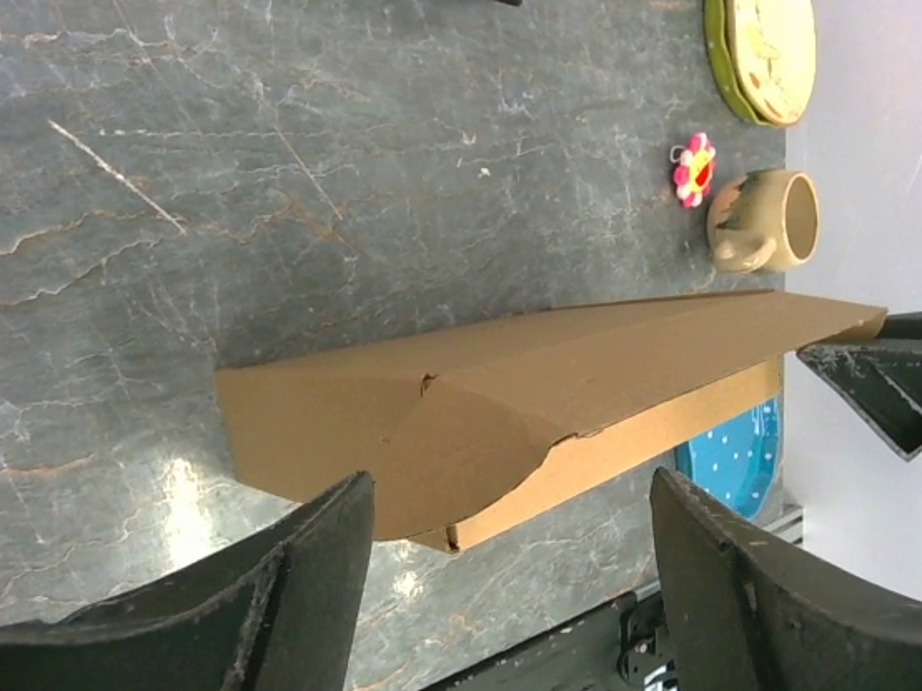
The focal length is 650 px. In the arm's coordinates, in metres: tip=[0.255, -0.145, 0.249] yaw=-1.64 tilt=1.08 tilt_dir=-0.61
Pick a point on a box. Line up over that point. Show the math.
Box: at (485, 423)
Where the gripper would land: (179, 426)
Error right in the image: about 0.014 m
Error up in the image: about 0.010 m
Image right, in the arm's axes = (cos(yaw), sin(yaw)) = (cos(-1.64), sin(-1.64)) = (-0.069, -0.998)
Image up, in the arm's axes = (-sin(yaw), cos(yaw)) = (0.998, -0.069)
Move = error right * image right + error up * image up = 0.014 * (-0.069, -0.998) + 0.010 * (0.998, -0.069) = (0.009, -0.015) m
Target = tip + move = (0.255, -0.145) + (0.009, -0.015) = (0.264, -0.160) m
Distance to move = sqrt(0.009^2 + (-0.015)^2) = 0.017 m
Lined up before the move (within 0.02 m)? 0.017 < 0.02, so yes
